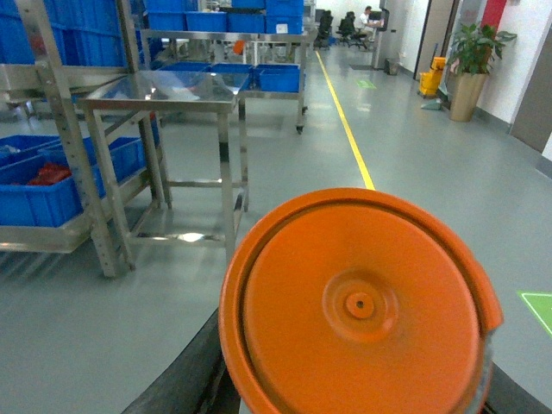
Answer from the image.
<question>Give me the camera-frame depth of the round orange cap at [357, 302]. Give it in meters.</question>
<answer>0.067 metres.</answer>
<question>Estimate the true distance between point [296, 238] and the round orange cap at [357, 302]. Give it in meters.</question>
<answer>0.017 metres.</answer>
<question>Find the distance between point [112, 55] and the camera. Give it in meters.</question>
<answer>1.586 metres.</answer>
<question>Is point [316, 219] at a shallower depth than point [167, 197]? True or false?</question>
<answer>True.</answer>
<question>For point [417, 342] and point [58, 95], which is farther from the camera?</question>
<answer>Point [58, 95].</answer>
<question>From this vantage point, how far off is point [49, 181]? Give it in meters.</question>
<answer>1.478 metres.</answer>
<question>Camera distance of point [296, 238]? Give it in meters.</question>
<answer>0.067 metres.</answer>
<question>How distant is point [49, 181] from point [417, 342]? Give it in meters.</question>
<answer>1.754 metres.</answer>
